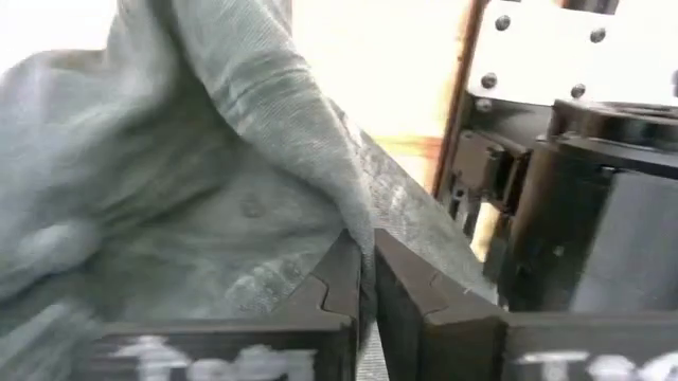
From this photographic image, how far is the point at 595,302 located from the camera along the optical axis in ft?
0.303

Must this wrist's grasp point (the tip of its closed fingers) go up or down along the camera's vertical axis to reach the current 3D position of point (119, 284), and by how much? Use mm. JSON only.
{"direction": "down", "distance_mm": 28}

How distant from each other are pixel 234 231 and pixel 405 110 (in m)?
0.138

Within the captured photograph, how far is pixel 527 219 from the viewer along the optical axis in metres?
0.112

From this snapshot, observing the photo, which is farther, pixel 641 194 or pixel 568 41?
pixel 568 41

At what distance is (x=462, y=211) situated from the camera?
0.773 feet

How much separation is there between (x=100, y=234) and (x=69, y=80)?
2.79 inches

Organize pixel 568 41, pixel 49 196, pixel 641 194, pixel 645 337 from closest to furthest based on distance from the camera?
pixel 645 337 → pixel 641 194 → pixel 49 196 → pixel 568 41

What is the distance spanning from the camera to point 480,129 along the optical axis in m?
0.183

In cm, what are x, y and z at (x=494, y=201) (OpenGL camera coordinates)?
(7.4, -0.6, -16.3)

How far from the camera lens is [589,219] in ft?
0.301

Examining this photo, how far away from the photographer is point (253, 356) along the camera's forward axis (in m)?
0.034

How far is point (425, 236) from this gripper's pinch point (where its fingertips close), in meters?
0.024

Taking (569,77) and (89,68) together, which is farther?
(569,77)

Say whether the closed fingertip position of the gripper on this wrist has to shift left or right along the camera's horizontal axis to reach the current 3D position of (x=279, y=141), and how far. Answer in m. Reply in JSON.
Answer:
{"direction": "left", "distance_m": 0.029}

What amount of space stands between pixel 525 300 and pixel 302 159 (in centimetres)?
8.8

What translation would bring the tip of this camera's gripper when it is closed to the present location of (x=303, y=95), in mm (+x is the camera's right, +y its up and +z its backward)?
(-21, 47, 1)

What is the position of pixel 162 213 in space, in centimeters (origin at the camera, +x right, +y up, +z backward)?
(-8.0, -1.2, -15.8)

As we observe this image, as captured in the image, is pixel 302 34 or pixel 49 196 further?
pixel 302 34

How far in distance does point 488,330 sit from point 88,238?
17.9 centimetres

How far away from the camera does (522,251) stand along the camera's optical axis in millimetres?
115

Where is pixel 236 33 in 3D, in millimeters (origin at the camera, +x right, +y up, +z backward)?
(-33, 51, -113)

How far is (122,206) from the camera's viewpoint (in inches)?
6.17

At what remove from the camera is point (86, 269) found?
16.5cm

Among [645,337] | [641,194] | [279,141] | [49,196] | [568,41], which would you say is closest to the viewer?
[645,337]

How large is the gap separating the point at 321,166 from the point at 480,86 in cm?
14.0

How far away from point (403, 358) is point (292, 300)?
0.027 meters
